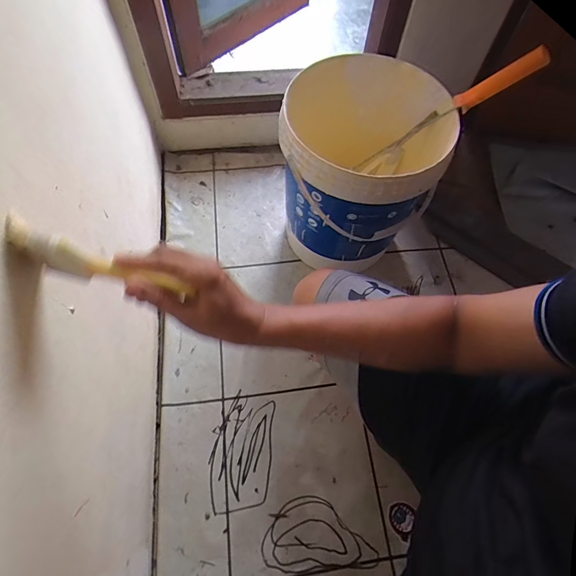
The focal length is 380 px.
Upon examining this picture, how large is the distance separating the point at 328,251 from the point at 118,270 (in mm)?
559

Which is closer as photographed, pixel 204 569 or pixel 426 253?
pixel 204 569

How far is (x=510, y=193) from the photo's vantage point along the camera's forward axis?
3.456ft

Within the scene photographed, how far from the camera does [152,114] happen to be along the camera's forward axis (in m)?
1.016

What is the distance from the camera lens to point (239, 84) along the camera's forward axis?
1.040 meters

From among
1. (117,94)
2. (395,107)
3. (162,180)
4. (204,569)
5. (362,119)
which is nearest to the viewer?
(204,569)

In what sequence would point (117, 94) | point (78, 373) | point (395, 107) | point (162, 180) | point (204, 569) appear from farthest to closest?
point (162, 180), point (395, 107), point (117, 94), point (204, 569), point (78, 373)

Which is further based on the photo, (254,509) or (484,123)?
(484,123)

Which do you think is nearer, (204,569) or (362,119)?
(204,569)

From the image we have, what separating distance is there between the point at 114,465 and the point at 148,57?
882 mm

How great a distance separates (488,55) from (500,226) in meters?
0.531

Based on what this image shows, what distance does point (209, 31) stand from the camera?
103.7 cm

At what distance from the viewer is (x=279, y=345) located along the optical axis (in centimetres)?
40.6

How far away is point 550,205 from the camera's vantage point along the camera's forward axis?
1038 mm

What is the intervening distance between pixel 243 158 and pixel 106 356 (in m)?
0.755

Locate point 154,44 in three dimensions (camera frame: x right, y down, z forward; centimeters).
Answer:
(-30.9, -56.4, 87.0)

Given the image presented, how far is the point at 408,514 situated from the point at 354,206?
0.595 m

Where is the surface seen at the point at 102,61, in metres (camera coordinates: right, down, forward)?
(-0.350, -0.427, 0.710)

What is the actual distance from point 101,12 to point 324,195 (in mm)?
553

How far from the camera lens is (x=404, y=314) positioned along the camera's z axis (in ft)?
1.324

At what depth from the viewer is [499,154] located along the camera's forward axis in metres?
1.069

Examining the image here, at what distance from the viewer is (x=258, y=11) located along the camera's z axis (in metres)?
1.101

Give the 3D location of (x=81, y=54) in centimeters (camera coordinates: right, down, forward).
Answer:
(-33.7, -38.1, 61.5)
